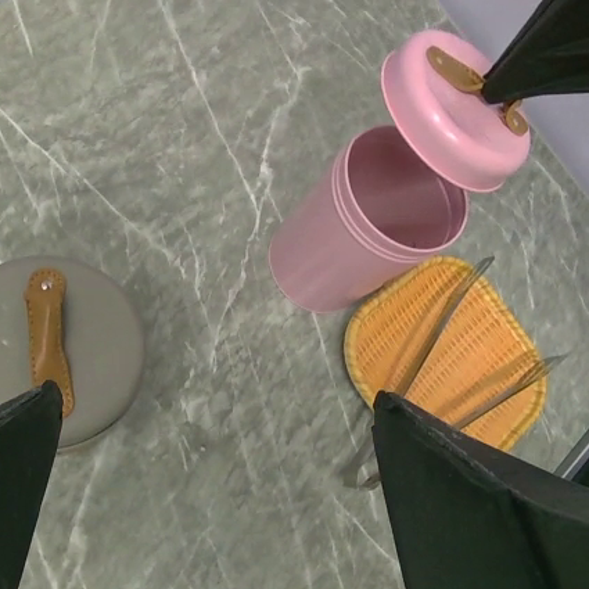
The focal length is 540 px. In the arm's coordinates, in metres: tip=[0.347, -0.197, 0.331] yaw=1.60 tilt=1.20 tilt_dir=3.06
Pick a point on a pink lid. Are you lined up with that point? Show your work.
Pink lid: pixel (456, 132)
Where the gripper would land, going straight down: (117, 469)
Error right in the picture ≈ 0.154 m
Error up in the picture ≈ 0.178 m
Picture right, in the arm's axes = (cos(yaw), sin(yaw)) = (cos(1.60), sin(1.60)) = (-0.029, 1.000)
Picture up, in the arm's axes = (-sin(yaw), cos(yaw)) = (-1.000, -0.029)
Move = error right × picture right + error up × picture up = 0.154 × (-0.029, 1.000) + 0.178 × (-1.000, -0.029) = (-0.182, 0.149) m
Target = tip + move = (0.347, -0.197) + (-0.182, 0.149) = (0.165, -0.048) m
Length of the move = √((-0.182)² + 0.149²) = 0.235 m
Lined up (within 0.02 m)? 0.235 ≥ 0.02, so no
